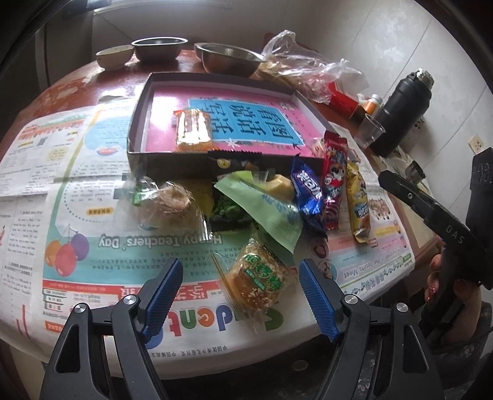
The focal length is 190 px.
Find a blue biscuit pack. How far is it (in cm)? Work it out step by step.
Pixel: (306, 191)
Edges: (295, 197), (322, 190)
Span in pixels = √((322 − 295)² + (197 − 190)²) = 28 px
True span ≈ 2.5 cm
Distance = focal length × true span / span in pixels = 190 × 2.5 / 28 = 17.0 cm
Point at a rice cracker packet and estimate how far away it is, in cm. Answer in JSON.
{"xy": [258, 274], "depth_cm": 12.7}
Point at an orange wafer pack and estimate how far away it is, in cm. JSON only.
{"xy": [192, 131], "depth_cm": 17.8}
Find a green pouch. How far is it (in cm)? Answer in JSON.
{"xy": [265, 209], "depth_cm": 14.8}
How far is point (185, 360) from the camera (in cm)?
10.5
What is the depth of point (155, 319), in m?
0.068
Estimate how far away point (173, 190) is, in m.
0.138
